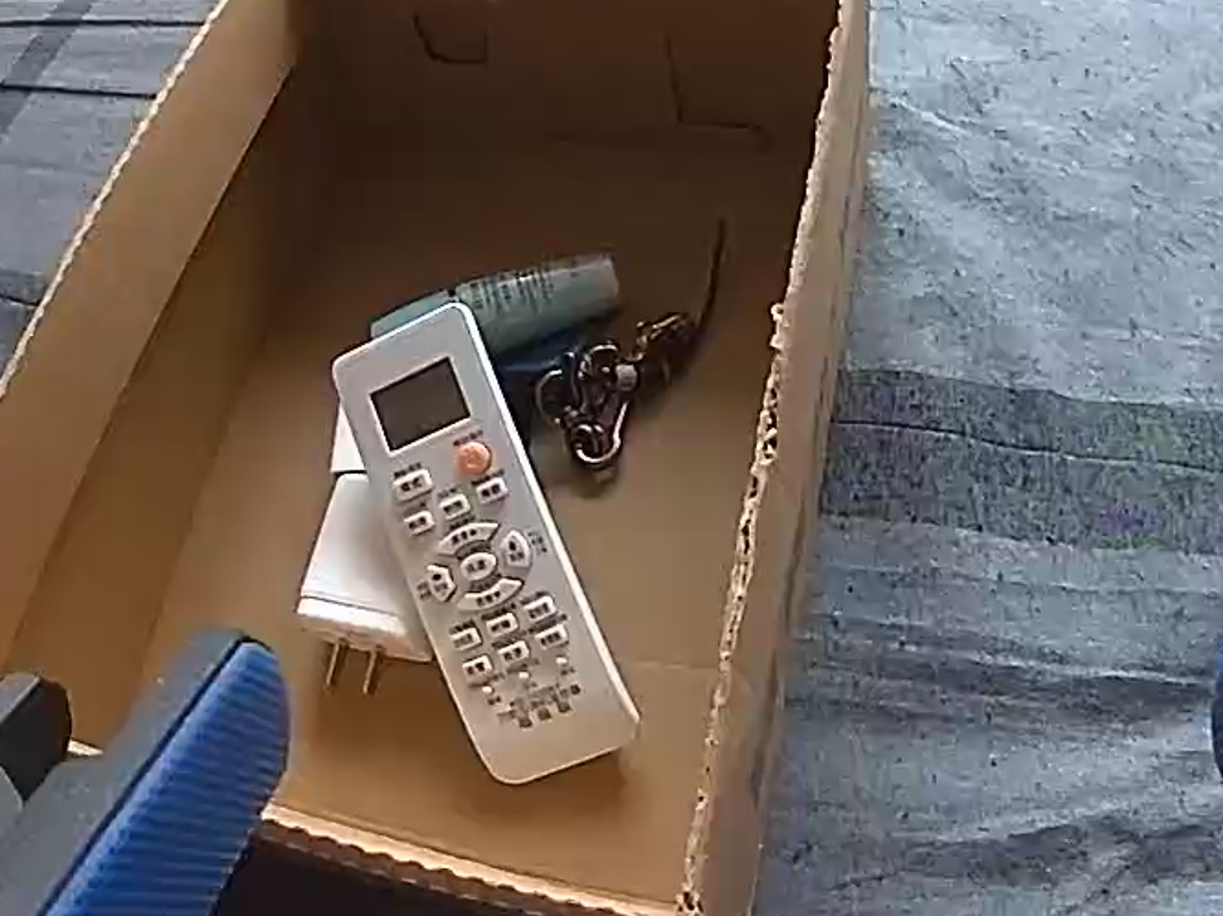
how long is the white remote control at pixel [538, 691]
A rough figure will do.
0.13 metres
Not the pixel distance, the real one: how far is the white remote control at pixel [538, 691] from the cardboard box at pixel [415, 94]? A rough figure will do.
0.25 metres
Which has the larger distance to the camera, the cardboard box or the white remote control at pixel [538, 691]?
the cardboard box
